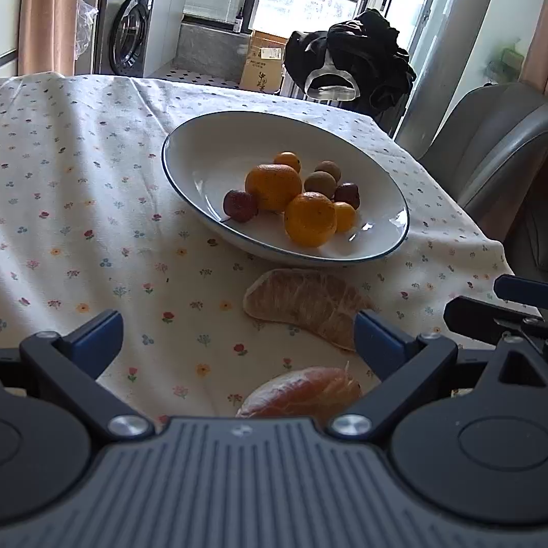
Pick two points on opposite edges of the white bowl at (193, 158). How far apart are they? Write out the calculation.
Real size ≈ 20.5 cm
Edge pixels: (161, 150), (409, 227)
Size in pixels = √((409 − 161)² + (227 − 150)²) = 260 px
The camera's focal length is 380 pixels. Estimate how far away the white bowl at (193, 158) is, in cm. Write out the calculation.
Depth = focal length × real size ÷ size in pixels = 380 × 20.5 ÷ 260 = 30.0 cm
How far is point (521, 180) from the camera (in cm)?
104.7
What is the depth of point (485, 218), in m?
1.132
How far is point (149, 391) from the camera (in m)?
0.181
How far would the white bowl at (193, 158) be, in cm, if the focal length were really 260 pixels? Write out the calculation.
Depth = focal length × real size ÷ size in pixels = 260 × 20.5 ÷ 260 = 20.5 cm
